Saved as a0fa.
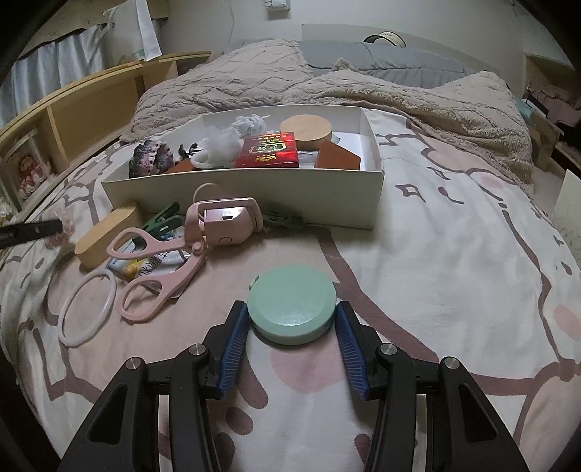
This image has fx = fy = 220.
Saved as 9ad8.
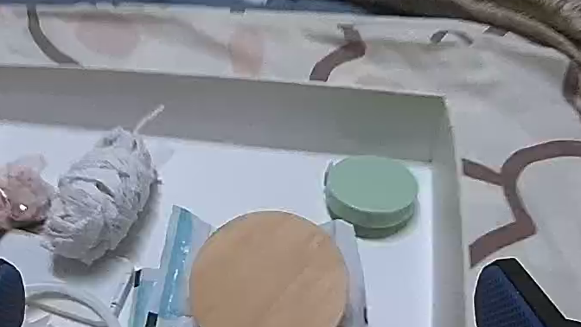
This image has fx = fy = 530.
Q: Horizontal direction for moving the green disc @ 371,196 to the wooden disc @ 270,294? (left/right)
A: Left
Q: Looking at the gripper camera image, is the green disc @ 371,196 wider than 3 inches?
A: No
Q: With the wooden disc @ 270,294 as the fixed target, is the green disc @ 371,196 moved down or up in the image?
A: Down
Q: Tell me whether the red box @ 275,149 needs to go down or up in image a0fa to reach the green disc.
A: Down
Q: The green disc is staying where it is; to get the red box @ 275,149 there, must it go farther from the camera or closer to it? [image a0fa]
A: Closer
